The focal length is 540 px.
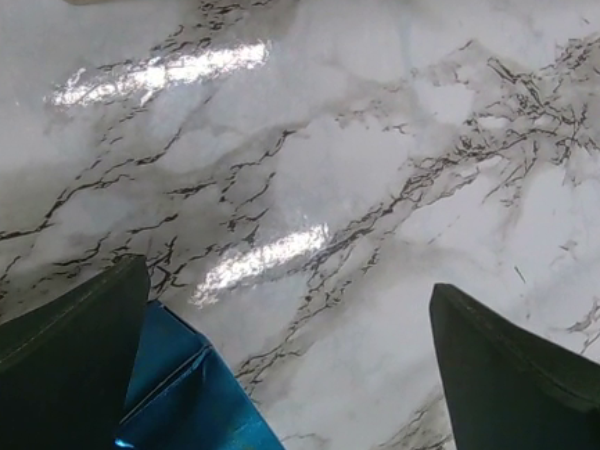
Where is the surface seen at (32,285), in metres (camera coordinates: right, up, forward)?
(-0.079, -0.018, 0.161)

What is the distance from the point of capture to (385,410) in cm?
23.9

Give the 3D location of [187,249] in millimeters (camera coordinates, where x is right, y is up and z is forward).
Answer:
(-37, -8, 183)

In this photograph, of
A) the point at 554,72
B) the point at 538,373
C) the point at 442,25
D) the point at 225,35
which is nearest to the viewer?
the point at 538,373

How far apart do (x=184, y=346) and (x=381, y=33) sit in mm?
139

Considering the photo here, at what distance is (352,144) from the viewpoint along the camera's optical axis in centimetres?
21.0

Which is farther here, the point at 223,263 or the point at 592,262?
the point at 592,262

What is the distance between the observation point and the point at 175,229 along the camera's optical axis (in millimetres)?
180

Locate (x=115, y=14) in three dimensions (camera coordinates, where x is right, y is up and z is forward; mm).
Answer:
(-54, 62, 162)

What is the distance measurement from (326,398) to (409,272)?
0.064m

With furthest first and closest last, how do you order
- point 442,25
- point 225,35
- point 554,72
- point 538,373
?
point 554,72
point 442,25
point 225,35
point 538,373

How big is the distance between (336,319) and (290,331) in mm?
21

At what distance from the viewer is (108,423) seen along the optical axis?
0.116 meters

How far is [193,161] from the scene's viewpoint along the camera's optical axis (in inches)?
7.08

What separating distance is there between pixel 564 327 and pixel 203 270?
0.218 m

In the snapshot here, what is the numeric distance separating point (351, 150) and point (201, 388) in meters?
0.109

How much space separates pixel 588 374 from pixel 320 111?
0.140 m

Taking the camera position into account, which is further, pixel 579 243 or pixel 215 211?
pixel 579 243

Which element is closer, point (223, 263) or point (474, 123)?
point (223, 263)

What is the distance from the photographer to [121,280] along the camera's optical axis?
138mm

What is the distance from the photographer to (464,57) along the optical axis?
0.232m

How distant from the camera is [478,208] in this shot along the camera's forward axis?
0.821 feet

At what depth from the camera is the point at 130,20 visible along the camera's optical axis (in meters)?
0.164
